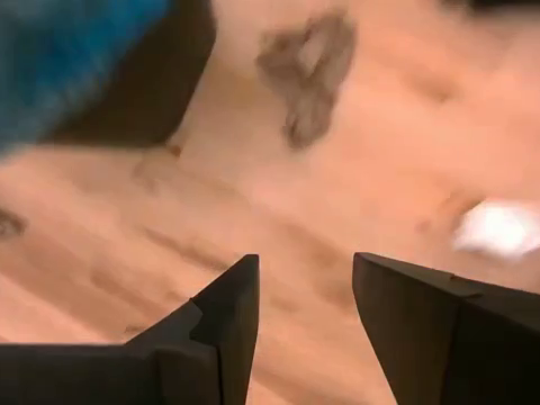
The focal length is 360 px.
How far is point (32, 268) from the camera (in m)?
0.326
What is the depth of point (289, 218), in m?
0.298
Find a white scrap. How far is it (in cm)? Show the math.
Location: (506, 230)
Edge pixels: (500, 257), (512, 202)
Span in pixels = √((512 - 500)² + (257 - 202)²) = 56 px
True span ≈ 4.2 cm
Depth = focal length · true span / span in pixels = 360 · 4.2 / 56 = 27.0 cm
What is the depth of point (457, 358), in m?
0.062
